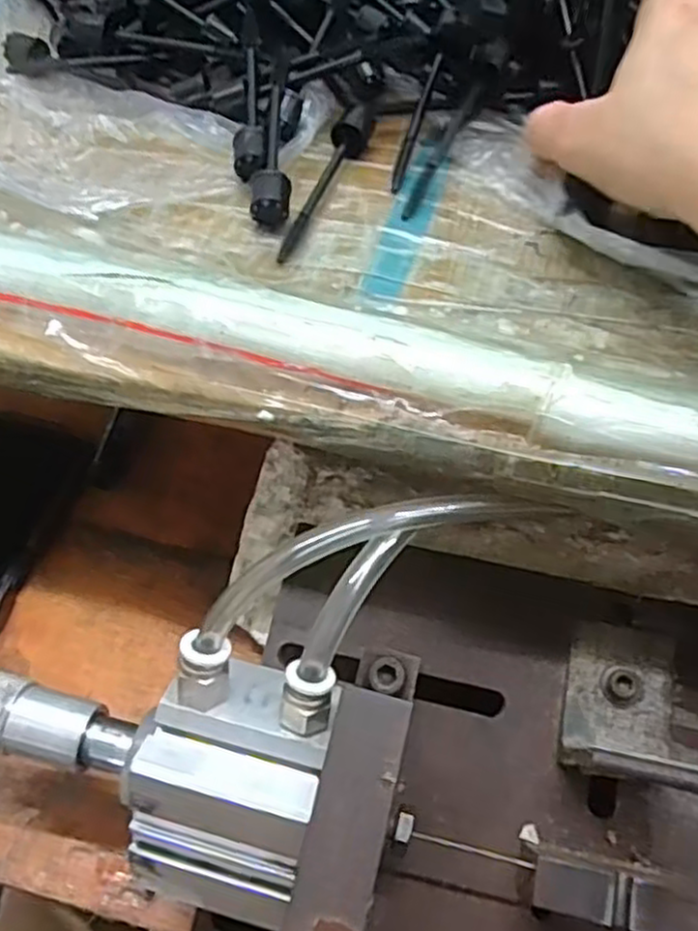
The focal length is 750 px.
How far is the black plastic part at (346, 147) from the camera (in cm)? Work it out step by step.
Endpoints: (357, 105), (287, 261)
Real span ≈ 6.5 cm
Span in the image = √((357 - 287)² + (261 - 105)²) = 171 px
Depth = focal length × real span / span in the image = 750 × 6.5 / 171 = 28.5 cm
